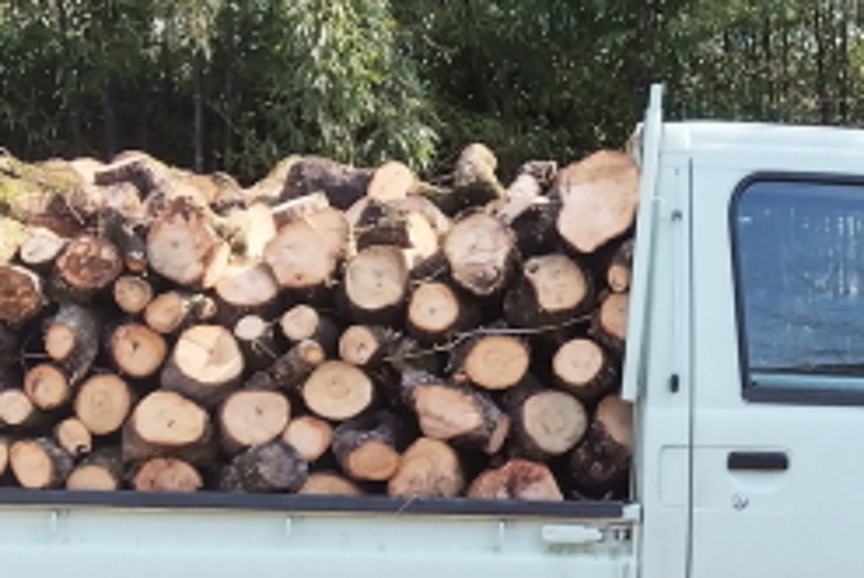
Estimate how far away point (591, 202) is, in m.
4.992
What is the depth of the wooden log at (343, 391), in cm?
497.7
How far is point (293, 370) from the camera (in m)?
4.992
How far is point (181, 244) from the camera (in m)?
5.016
